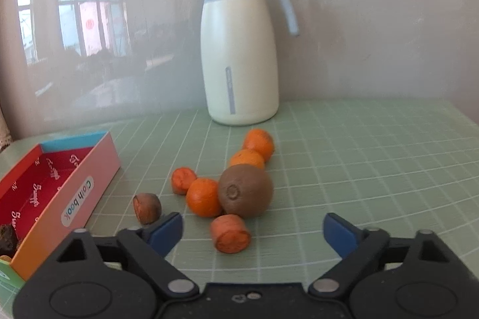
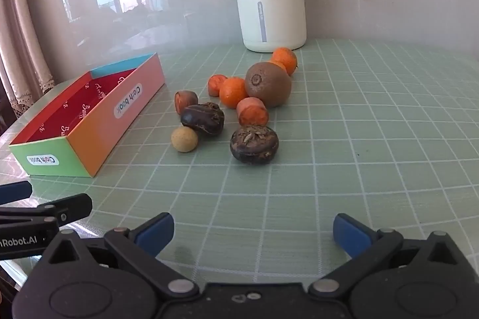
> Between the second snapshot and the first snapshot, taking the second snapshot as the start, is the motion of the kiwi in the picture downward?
yes
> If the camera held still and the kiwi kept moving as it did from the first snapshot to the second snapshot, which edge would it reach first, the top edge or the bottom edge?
the top edge
